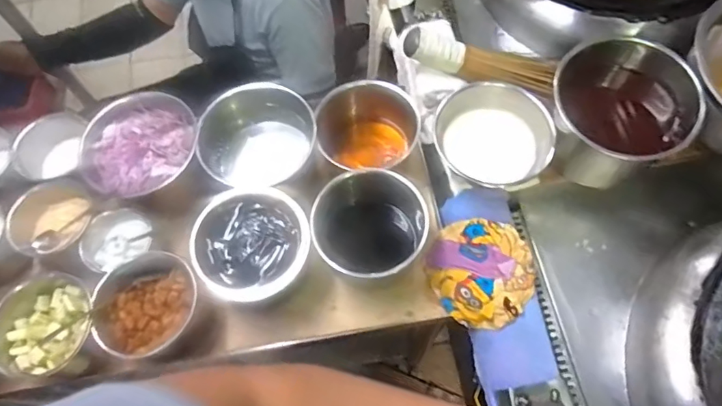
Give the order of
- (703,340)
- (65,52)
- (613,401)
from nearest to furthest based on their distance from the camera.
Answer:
(703,340)
(613,401)
(65,52)

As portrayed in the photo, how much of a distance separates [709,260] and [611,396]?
23.4 cm

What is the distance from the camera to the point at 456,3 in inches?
41.22

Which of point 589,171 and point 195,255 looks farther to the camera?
point 589,171

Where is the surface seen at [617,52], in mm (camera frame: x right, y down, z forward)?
(362, -211, 694)

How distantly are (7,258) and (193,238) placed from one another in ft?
1.02

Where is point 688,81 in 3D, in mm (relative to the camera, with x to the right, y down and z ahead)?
(450, -167, 678)

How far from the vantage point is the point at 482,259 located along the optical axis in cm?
70.4

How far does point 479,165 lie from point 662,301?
0.32m

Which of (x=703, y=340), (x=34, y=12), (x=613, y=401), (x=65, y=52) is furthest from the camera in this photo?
(x=34, y=12)

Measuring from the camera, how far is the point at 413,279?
29.11 inches

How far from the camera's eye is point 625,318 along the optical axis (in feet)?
2.43

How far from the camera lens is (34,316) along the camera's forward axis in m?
0.69

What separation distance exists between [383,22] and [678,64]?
532mm

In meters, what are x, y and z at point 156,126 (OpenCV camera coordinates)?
(-0.324, -0.122, 0.778)

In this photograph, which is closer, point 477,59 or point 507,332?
point 507,332

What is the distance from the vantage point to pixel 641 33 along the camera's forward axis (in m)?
0.85

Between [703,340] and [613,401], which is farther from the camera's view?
[613,401]

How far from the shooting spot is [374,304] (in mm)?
735

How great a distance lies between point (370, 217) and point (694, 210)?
568mm

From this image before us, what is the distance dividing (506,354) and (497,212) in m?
0.21

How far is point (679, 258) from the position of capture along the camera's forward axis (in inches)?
28.28

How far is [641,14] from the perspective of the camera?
84.1 cm
